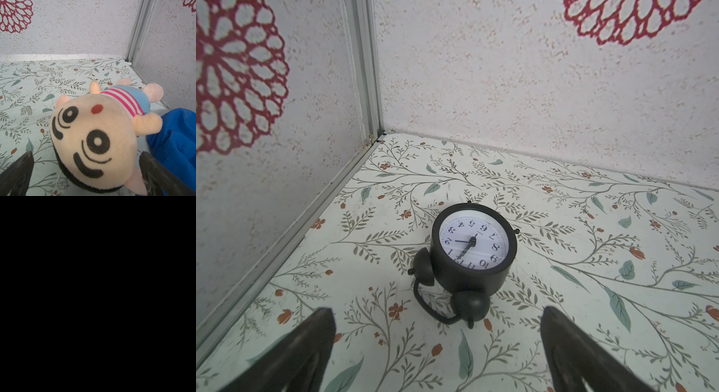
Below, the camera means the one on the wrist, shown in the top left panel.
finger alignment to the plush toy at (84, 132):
left by 0.4cm; up by 0.7cm
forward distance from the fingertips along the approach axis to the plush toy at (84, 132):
2.2cm
